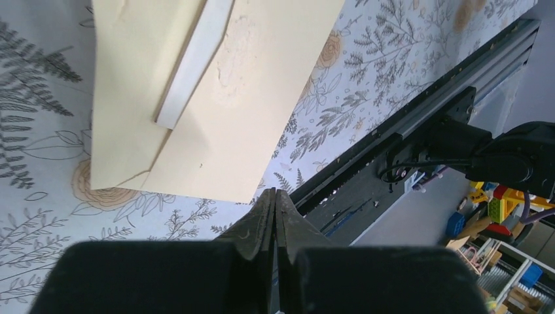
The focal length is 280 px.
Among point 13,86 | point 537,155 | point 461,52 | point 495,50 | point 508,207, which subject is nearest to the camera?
point 13,86

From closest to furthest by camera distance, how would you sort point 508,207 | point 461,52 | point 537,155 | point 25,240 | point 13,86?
point 13,86 < point 25,240 < point 537,155 < point 461,52 < point 508,207

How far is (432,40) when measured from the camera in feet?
1.044

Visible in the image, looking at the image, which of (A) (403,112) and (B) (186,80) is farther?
(A) (403,112)

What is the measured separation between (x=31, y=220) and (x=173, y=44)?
5.01 inches

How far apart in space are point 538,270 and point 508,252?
0.327m

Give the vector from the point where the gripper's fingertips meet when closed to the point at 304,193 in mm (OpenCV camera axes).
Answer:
(29, 17, 149)

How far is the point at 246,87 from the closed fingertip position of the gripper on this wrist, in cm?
9.0

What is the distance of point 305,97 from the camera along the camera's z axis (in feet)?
0.785

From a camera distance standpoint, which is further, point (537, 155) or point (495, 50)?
point (495, 50)

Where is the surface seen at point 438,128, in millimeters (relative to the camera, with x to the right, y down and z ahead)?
(218, -43, 382)

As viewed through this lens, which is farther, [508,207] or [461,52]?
[508,207]

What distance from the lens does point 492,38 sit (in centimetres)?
40.9

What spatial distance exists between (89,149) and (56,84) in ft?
0.125

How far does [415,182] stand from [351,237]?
0.157m

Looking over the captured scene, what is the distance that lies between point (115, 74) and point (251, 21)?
3.53 inches

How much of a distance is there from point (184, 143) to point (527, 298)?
4.409 meters

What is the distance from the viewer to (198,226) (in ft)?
0.752

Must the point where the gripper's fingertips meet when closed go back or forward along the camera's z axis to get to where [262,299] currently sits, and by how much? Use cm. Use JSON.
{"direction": "back", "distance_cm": 9.0}

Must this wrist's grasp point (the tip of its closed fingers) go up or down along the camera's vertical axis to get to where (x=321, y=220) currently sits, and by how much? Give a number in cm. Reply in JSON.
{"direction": "down", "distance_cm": 5.4}

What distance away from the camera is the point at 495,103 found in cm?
52.1

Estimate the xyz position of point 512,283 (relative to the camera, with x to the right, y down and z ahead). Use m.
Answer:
(2.747, 1.456, 3.279)

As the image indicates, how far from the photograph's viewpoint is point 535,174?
298 mm

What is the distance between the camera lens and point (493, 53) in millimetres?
433

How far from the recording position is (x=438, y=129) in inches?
15.04

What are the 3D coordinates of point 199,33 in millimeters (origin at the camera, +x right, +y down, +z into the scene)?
(-47, -76, 168)

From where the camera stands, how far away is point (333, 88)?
10.04 inches
